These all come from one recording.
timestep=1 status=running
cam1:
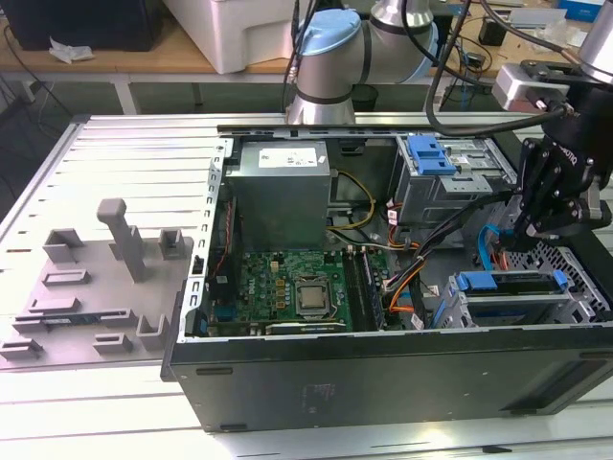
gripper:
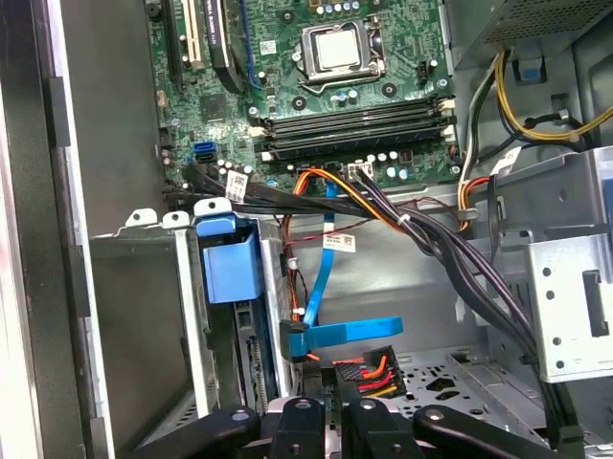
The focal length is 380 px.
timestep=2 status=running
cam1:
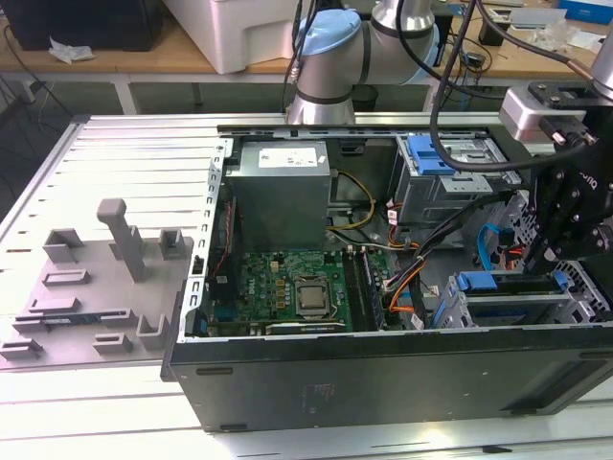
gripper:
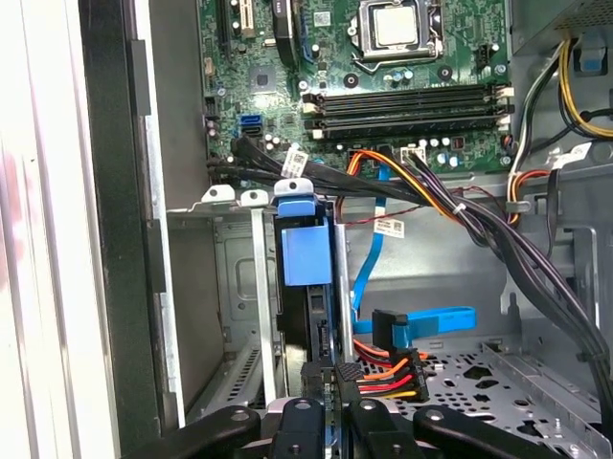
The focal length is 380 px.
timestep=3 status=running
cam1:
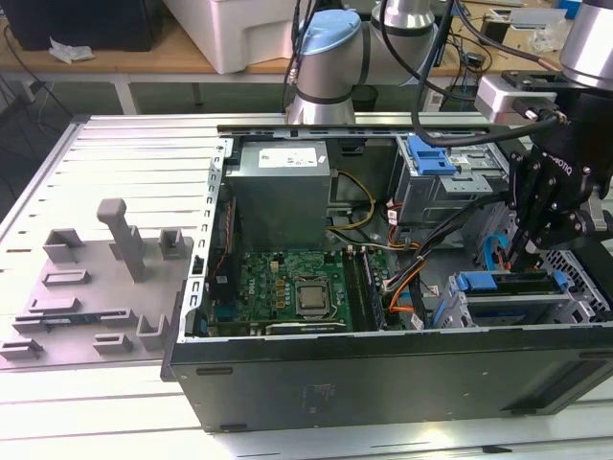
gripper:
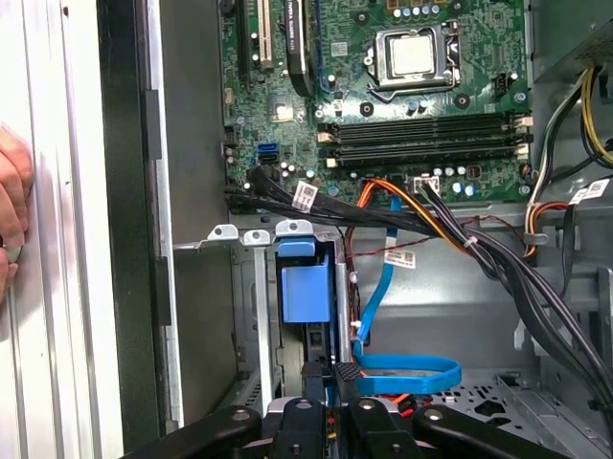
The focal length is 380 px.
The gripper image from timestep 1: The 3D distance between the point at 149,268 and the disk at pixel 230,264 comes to 131 millimetres.
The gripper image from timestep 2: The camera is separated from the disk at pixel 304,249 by 172 millimetres.
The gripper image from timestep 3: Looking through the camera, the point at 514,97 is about 295 millimetres away.
